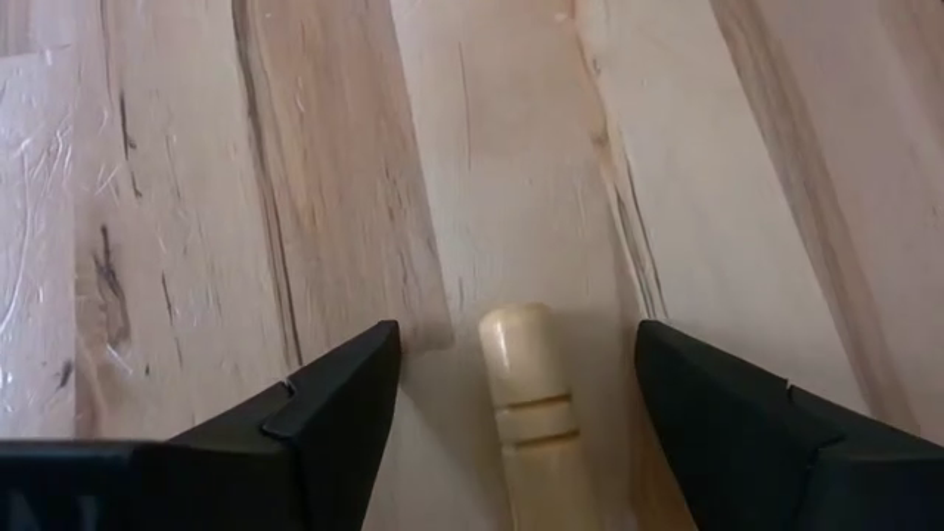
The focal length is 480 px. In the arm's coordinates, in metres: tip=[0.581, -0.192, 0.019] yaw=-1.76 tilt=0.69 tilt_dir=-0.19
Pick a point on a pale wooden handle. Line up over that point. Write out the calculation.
Pale wooden handle: pixel (527, 421)
Spot straight below the gripper: (519, 352)
Gap right in the picture ≈ 0.001 m
Gap up in the picture ≈ -0.015 m
Picture right, in the arm's axes = (cos(yaw), sin(yaw)) = (cos(-1.76), sin(-1.76)) = (-0.188, -0.982)
Picture up, in the arm's axes = (-sin(yaw), cos(yaw)) = (0.982, -0.188)
Move = gap right · picture right + gap up · picture up = 0.001 · (-0.188, -0.982) + (-0.015) · (0.982, -0.188) = (-0.015, 0.002) m
New position = tip + move = (0.581, -0.192) + (-0.015, 0.002) = (0.566, -0.190) m
Distance to move = √((-0.015)² + 0.002²) = 0.015 m
Lined up already (within 0.02 m)? 0.015 < 0.02, so yes
